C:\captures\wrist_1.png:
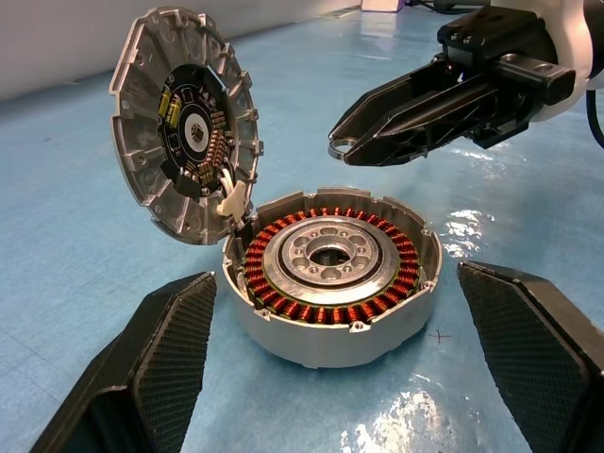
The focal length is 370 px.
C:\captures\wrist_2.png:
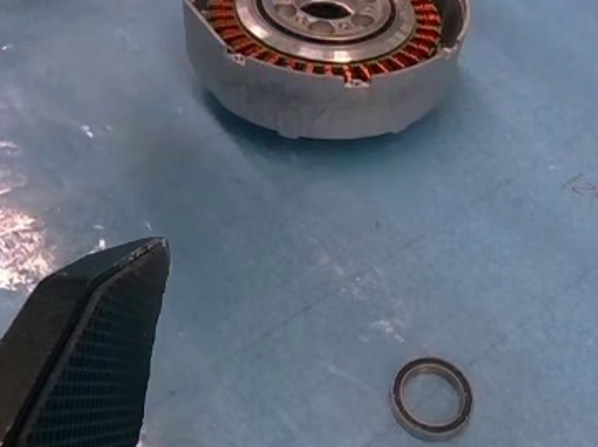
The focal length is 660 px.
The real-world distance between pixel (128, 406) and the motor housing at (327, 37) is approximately 15 cm.
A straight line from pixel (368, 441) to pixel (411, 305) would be 4 cm long.
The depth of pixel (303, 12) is 22 cm.
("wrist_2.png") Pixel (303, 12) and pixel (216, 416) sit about 14 cm from each other.
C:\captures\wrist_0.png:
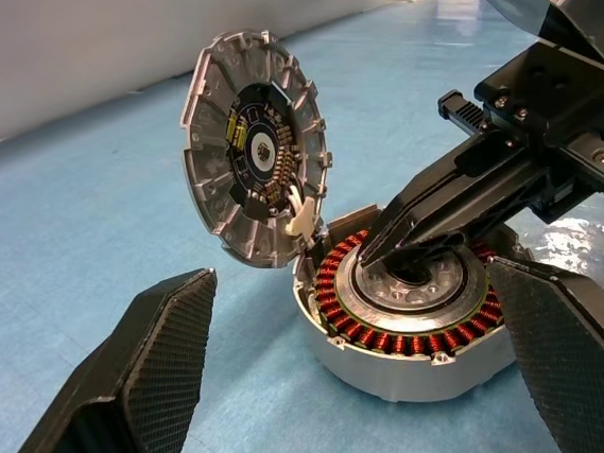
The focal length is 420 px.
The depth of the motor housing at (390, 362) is 13 cm.
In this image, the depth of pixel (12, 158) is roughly 42 cm.
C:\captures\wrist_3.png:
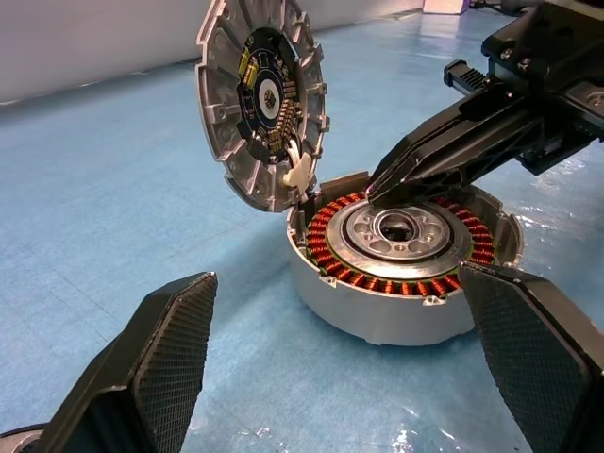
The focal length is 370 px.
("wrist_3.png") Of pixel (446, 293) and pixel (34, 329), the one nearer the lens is pixel (446, 293).
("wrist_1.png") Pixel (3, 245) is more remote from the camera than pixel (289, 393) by 8 cm.
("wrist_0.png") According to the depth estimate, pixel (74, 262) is 26 cm from the camera.
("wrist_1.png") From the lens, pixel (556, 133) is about 36 cm away.
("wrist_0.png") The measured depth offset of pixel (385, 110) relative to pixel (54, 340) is 20 cm.
